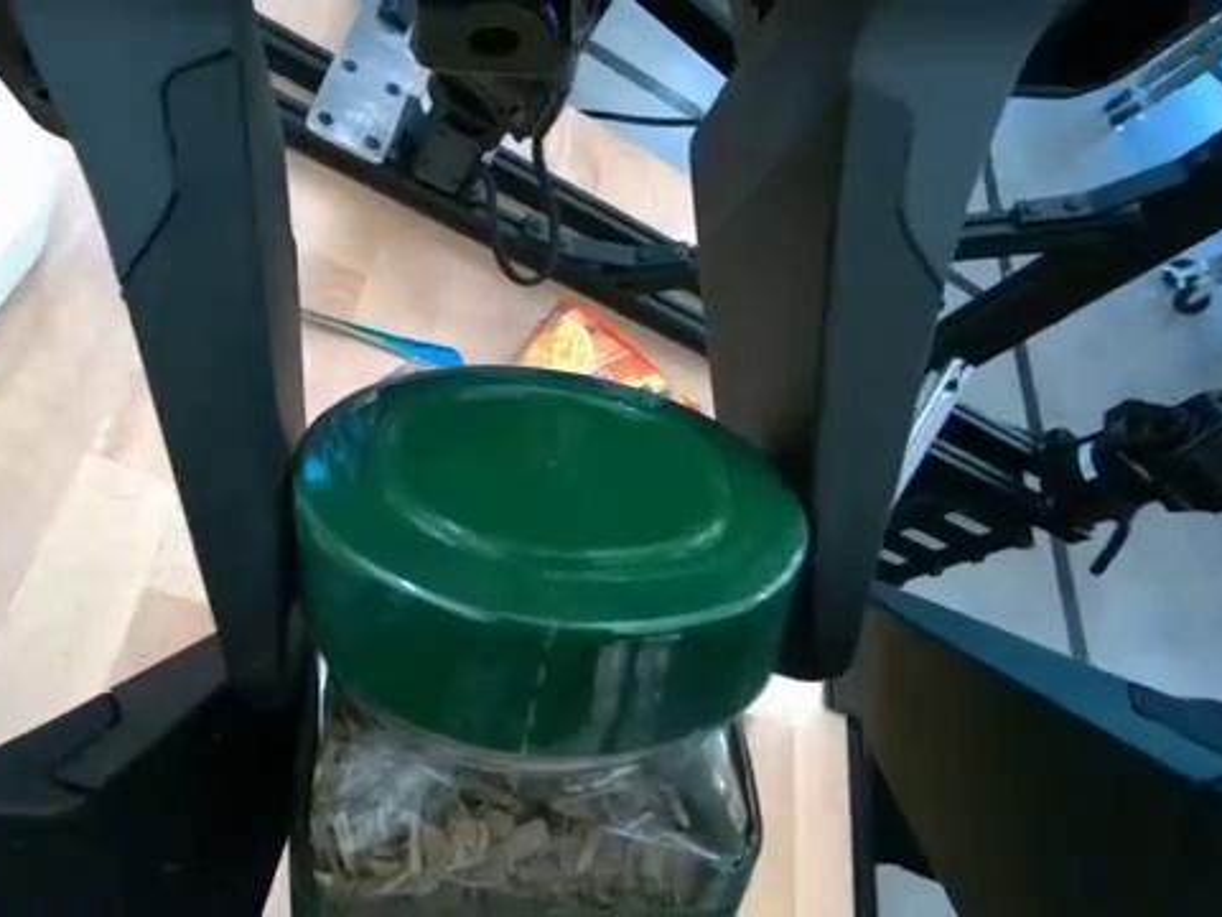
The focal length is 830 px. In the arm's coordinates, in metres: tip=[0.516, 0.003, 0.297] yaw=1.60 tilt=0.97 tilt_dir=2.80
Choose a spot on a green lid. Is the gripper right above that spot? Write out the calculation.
Green lid: pixel (548, 551)
Going straight down, the gripper lands at: (579, 610)
Gap right in the picture ≈ -0.027 m
Gap up in the picture ≈ -0.013 m, ignoring height (the point only appears above the landing spot because of the viewpoint)
Picture right, in the arm's axes = (cos(yaw), sin(yaw)) = (cos(1.60), sin(1.60)) = (-0.029, 1.000)
Picture up, in the arm's axes = (-sin(yaw), cos(yaw)) = (-1.000, -0.029)
Move = gap right × picture right + gap up × picture up = -0.027 × (-0.029, 1.000) + (-0.013) × (-1.000, -0.029) = (0.014, -0.027) m
Target = tip + move = (0.516, 0.003) + (0.014, -0.027) = (0.530, -0.024) m
Distance to move = √(0.014² + (-0.027)²) = 0.030 m
Lined up (within 0.02 m)? 0.030 ≥ 0.02, so no
